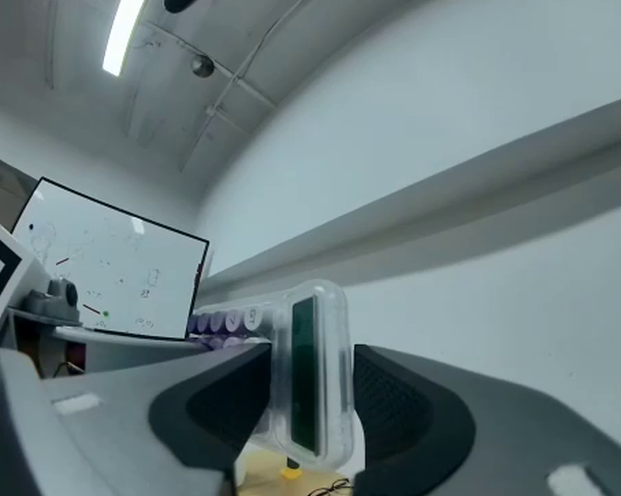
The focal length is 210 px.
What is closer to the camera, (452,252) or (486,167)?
(486,167)

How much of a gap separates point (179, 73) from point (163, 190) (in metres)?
1.429

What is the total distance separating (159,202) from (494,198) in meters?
3.005

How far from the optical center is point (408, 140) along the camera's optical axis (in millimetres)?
473

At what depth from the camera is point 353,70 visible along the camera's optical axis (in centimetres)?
85.9

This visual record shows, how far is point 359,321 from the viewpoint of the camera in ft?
1.889

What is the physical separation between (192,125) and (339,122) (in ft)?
7.229

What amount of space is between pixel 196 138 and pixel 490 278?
271.5 centimetres

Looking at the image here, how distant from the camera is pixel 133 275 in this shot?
35.70 inches

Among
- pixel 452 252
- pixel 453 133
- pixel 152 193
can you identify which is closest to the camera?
pixel 453 133

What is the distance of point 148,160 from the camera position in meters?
2.231

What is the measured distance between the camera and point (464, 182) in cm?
39.8

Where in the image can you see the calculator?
(308, 369)

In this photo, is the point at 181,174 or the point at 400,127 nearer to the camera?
the point at 400,127

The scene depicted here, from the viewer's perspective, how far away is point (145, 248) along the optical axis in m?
0.986

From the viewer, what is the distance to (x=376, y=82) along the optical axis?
2.208ft

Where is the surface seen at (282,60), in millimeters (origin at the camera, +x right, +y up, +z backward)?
(-225, 1491, -1291)

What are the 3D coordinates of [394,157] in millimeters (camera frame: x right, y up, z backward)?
(219, 234, -488)
